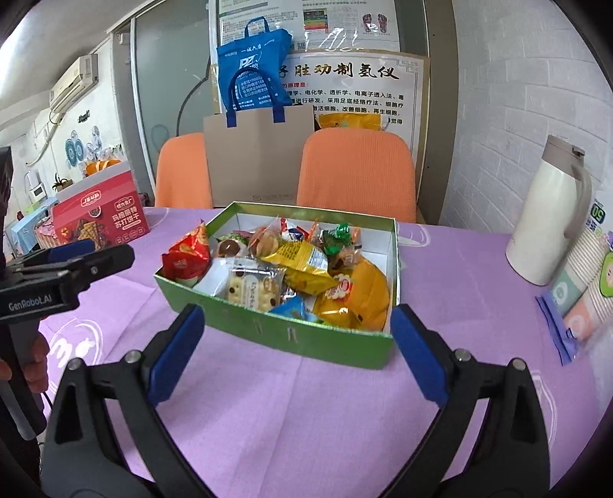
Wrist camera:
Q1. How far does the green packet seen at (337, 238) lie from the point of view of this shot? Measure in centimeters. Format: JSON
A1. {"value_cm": 29.3}

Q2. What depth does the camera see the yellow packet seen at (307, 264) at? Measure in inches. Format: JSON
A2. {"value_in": 10.3}

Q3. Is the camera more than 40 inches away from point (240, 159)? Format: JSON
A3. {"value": false}

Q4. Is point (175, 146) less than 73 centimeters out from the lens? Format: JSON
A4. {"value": false}

